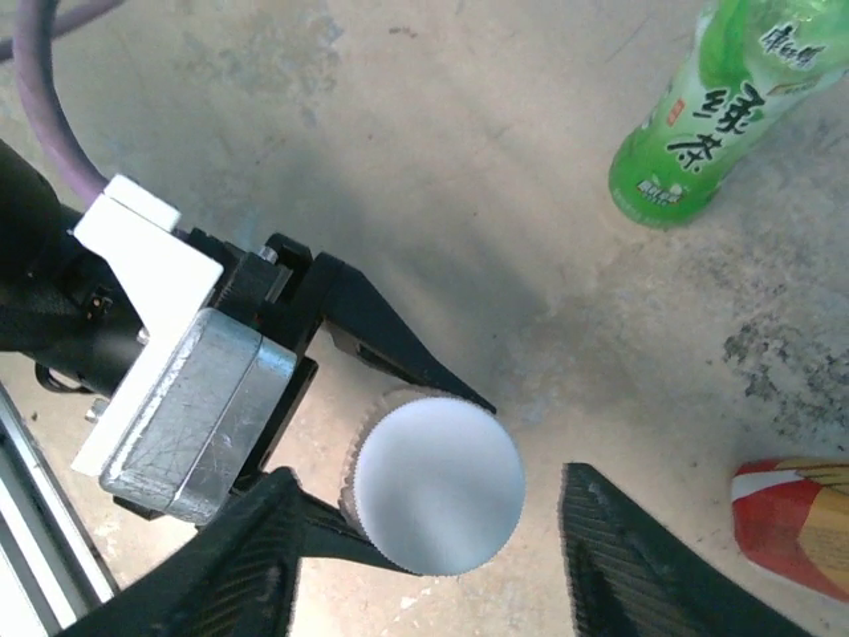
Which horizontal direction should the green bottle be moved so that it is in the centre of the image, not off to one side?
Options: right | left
left

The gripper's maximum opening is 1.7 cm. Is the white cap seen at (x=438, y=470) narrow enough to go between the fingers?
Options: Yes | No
No

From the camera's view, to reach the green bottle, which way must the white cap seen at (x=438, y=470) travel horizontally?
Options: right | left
right

